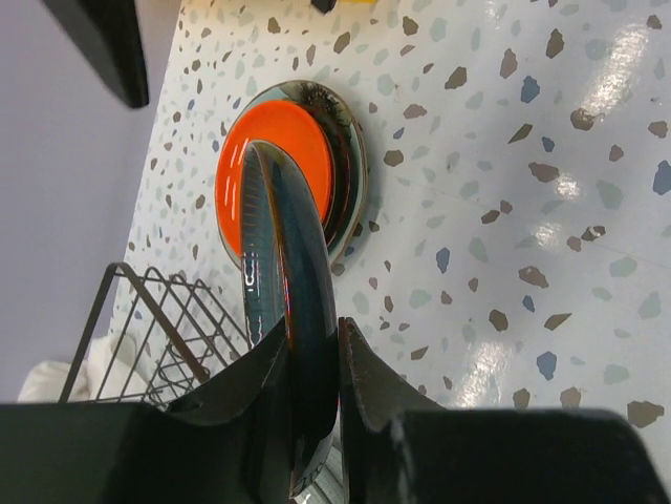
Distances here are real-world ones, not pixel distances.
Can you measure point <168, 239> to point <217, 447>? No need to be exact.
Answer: Best guess: 546 millimeters.
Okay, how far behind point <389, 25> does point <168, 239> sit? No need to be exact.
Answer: It's 192 millimeters farther away.
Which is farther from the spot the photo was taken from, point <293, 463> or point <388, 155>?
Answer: Point <388, 155>, I'd say.
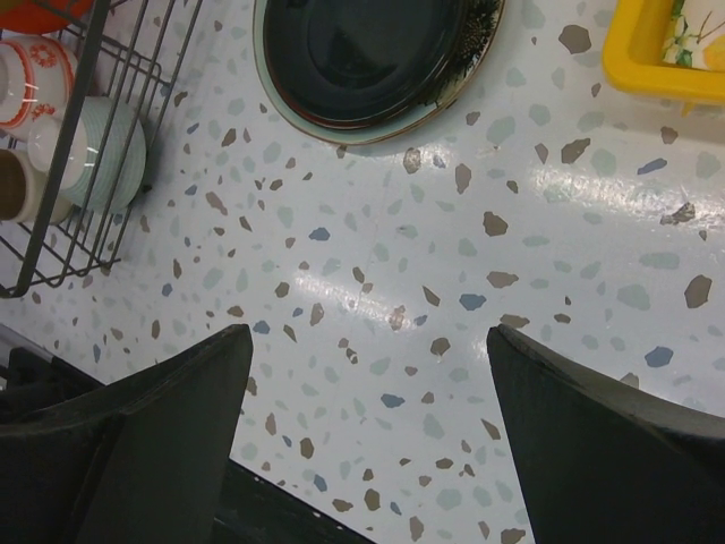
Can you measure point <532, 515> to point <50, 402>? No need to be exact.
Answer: Best guess: 550 millimeters.
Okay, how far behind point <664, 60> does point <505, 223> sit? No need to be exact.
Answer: It's 60 millimeters farther away.
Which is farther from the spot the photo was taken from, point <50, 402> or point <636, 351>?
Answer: Point <50, 402>, I'd say.
